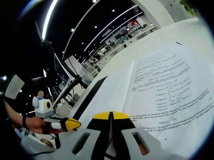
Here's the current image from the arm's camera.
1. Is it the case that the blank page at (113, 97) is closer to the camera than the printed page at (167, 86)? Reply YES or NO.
NO
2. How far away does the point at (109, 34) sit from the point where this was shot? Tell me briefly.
4.986 meters, roughly.
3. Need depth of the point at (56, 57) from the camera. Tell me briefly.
0.375 meters from the camera.
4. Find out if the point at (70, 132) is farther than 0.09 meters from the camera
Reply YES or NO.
YES
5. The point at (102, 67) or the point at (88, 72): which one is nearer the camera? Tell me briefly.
Closer: the point at (102, 67)
